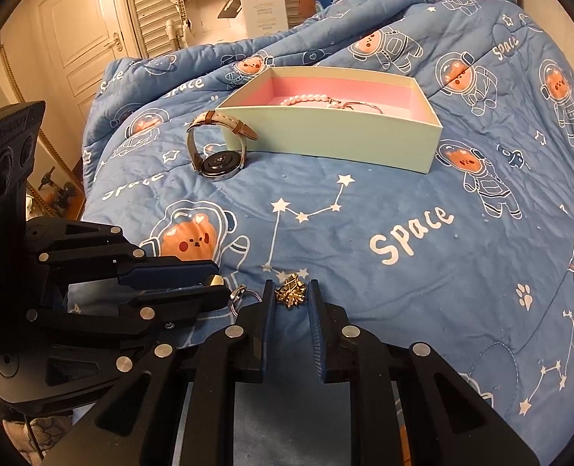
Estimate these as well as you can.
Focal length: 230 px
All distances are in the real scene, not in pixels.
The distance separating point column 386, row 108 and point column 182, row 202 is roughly 0.269 m.
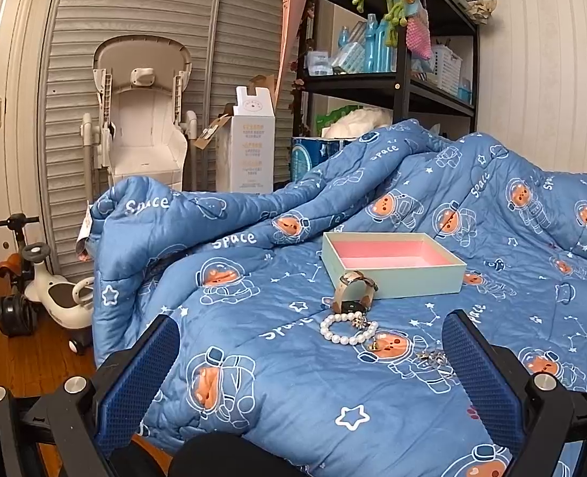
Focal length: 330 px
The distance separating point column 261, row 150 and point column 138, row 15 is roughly 1.133 m.
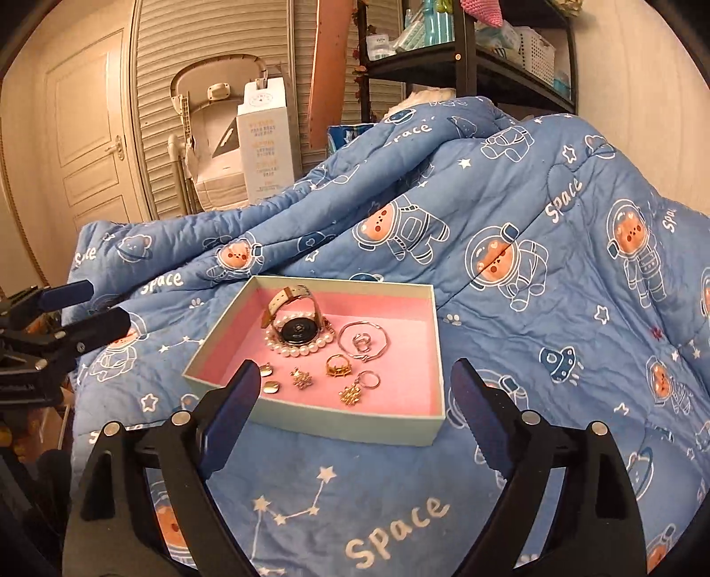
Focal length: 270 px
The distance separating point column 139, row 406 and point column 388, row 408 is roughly 0.241 m.
